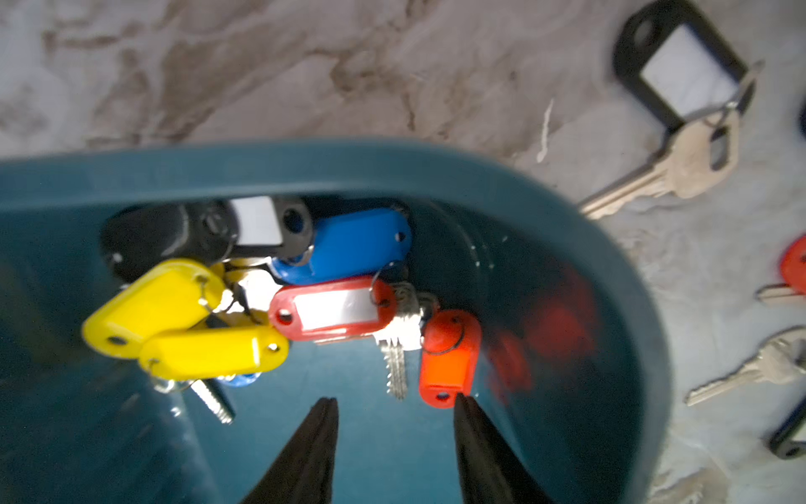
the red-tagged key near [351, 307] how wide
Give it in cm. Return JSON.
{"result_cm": 2.0}
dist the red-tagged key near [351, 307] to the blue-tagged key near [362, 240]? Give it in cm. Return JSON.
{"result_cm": 2.5}
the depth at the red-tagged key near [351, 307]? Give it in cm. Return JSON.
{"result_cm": 10.5}
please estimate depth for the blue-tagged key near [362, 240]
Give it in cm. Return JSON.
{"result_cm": 9.6}
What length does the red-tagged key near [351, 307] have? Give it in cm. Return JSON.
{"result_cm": 4.8}
